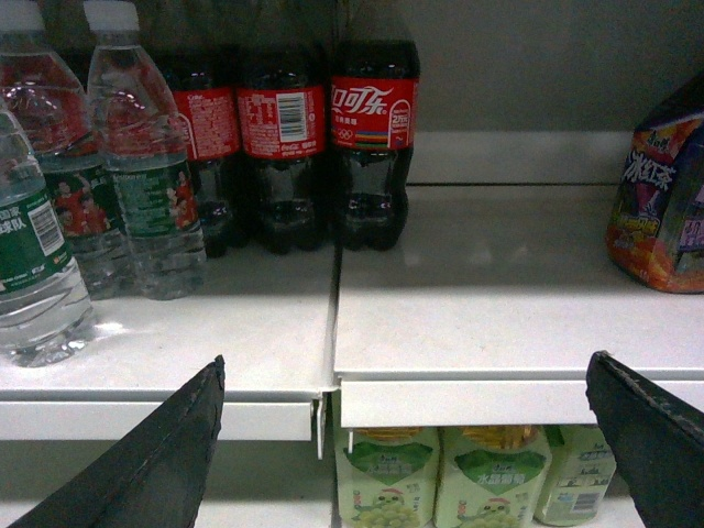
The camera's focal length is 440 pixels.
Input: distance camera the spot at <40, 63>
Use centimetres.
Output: 30.3 cm
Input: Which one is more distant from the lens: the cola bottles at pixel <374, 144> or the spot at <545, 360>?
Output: the cola bottles at pixel <374, 144>
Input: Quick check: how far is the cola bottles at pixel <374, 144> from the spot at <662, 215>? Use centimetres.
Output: 24.2 cm
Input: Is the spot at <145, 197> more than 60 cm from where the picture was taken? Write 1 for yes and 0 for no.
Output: 0
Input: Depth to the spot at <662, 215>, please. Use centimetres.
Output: 35.2 cm
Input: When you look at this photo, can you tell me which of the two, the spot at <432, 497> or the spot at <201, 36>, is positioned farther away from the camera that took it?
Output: the spot at <432, 497>
